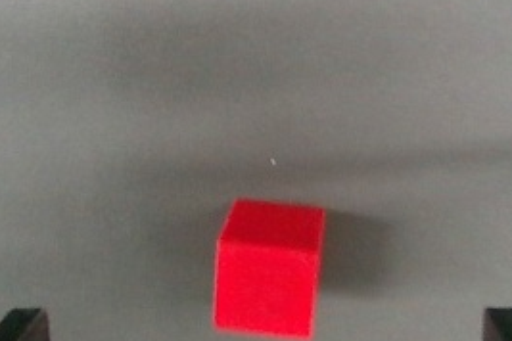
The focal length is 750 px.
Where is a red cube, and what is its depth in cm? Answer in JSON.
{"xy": [267, 263], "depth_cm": 25.0}
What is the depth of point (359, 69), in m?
0.27
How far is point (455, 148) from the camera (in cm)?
27.0
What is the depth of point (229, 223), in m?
0.26
